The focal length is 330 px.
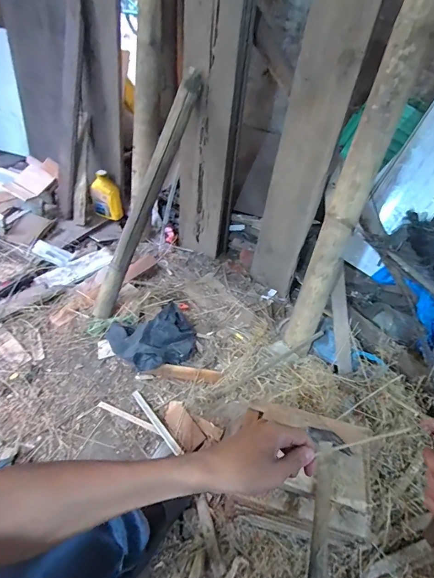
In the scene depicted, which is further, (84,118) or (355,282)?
(84,118)

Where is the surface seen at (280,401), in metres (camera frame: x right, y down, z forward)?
(0.160, 0.281, 0.817)

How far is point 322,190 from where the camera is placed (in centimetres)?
96.0

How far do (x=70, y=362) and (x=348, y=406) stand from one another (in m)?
0.781

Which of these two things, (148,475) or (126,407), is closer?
(148,475)

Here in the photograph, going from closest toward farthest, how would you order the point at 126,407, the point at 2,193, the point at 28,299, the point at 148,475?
the point at 148,475, the point at 126,407, the point at 28,299, the point at 2,193

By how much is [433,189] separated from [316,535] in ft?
3.405

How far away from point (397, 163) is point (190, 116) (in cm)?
71.5

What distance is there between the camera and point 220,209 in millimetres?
1231

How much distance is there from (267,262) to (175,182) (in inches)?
20.89

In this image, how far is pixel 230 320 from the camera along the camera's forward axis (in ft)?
3.609

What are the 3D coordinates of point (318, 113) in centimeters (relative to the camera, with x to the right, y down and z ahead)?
(28.3, -48.7, 87.8)

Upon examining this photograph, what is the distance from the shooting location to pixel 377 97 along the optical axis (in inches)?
27.47

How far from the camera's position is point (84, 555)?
33.6cm

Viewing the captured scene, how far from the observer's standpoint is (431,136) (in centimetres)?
101.4

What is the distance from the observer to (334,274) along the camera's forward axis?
35.13 inches

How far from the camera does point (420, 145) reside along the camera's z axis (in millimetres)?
1034

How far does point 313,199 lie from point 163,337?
0.614 m

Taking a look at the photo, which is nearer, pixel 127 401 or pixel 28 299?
pixel 127 401

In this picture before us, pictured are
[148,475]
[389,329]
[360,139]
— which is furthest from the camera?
[389,329]

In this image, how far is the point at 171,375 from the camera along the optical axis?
3.110 ft

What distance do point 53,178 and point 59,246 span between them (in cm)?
28.8

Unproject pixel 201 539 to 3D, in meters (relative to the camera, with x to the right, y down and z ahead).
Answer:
(-0.029, 0.526, 0.708)
